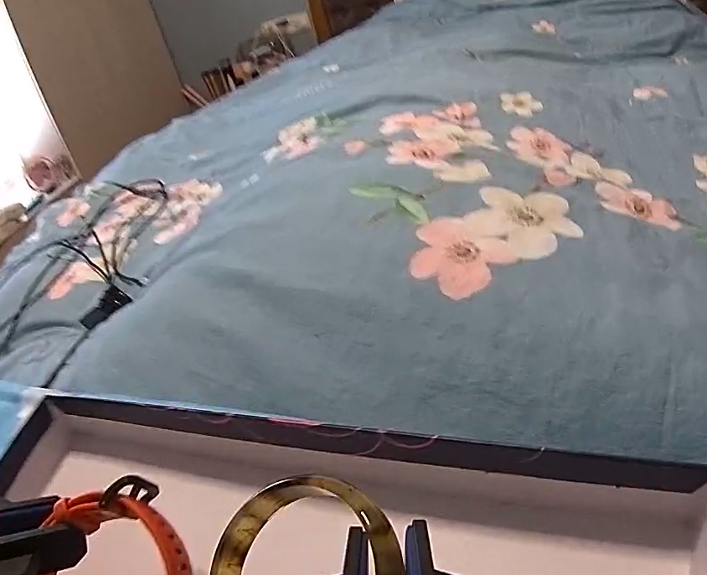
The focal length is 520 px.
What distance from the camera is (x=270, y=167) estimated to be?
0.64 metres

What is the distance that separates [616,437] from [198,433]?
0.23 m

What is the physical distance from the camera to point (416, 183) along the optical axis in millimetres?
460

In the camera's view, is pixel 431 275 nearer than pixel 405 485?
No

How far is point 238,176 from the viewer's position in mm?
794

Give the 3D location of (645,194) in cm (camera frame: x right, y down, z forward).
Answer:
(28.8, -11.0, 45.8)

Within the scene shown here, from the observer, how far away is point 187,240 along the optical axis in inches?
21.77

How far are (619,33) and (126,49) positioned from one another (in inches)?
88.06

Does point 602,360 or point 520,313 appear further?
point 520,313

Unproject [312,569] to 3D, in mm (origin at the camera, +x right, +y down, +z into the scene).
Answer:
(-15, 93, 153)

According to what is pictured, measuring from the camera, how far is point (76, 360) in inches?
18.12

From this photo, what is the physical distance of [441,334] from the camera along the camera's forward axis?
0.34 m

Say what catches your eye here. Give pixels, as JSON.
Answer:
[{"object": "bangle", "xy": [239, 545]}]

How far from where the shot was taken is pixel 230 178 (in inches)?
32.17

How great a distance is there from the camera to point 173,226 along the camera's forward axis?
748 mm

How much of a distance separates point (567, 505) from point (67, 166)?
2571 mm

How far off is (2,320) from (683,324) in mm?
850

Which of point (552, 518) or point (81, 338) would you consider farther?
point (81, 338)
